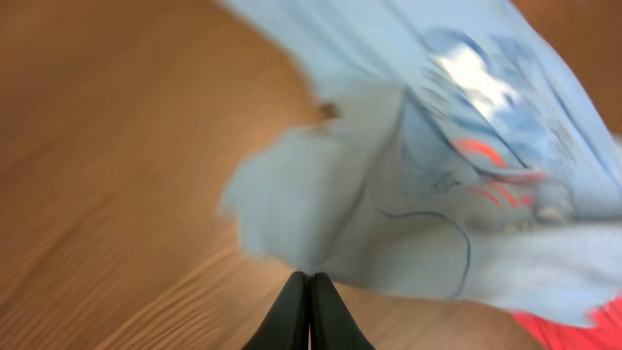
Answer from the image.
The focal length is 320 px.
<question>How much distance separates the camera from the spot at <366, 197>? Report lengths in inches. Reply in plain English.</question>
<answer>From the lens, the spot at <366, 197> is about 12.1 in away.</answer>
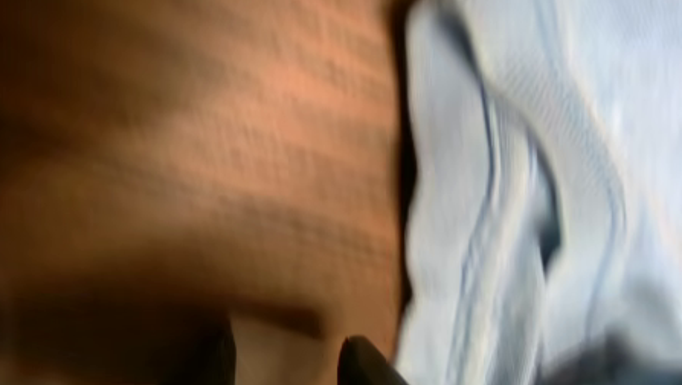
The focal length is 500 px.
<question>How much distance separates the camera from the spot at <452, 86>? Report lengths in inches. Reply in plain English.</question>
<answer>From the lens, the spot at <452, 86> is about 4.0 in away.</answer>
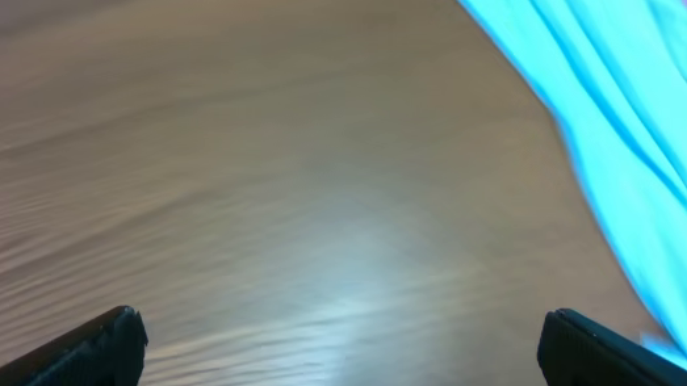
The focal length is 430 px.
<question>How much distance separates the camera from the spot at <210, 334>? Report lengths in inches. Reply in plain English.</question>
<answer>From the lens, the spot at <210, 334> is about 12.4 in away.</answer>
